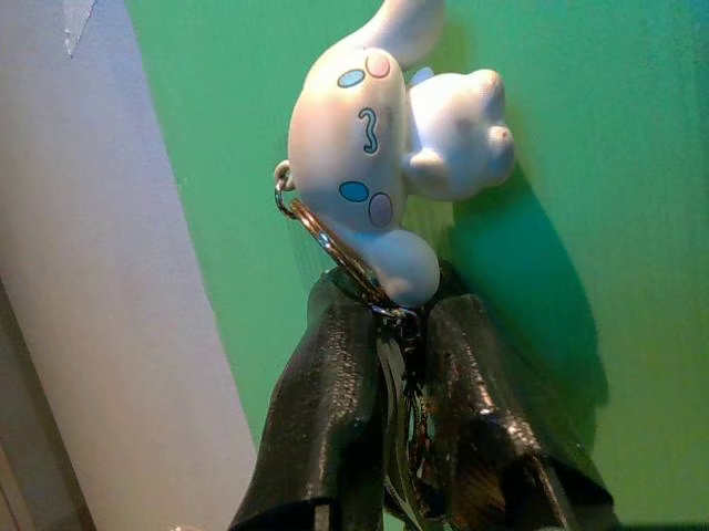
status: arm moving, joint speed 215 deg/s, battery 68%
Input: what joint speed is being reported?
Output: 215 deg/s
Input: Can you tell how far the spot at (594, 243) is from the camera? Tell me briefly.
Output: Approximately 3.4 inches.
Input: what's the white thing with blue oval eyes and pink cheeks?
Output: it's a cartoon-dog keychain charm with long floppy ears.
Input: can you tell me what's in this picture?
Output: a black gripper is holding a white cartoon-dog keychain by its metal ring, over a green surface with a pale area to the left.
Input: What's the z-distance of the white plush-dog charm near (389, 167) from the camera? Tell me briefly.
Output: About 3.0 inches from the camera.
